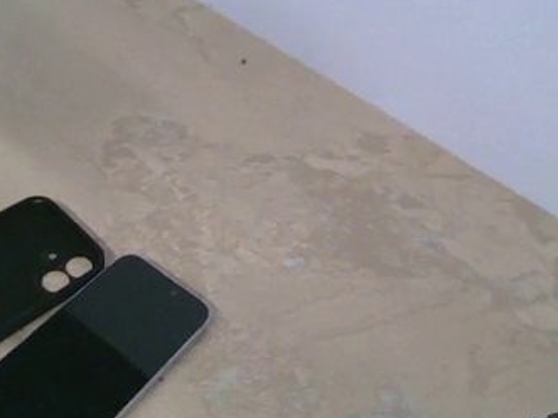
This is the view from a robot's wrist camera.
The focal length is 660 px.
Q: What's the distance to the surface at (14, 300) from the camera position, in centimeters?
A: 37.2 centimeters
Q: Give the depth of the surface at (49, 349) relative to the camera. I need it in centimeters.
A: 35.2 centimeters
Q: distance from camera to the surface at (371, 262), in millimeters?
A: 455 millimeters
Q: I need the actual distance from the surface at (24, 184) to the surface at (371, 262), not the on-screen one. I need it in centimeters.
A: 24.2 centimeters
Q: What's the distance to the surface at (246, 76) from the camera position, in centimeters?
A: 56.7 centimeters
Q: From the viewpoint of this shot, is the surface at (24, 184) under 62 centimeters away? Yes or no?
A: yes
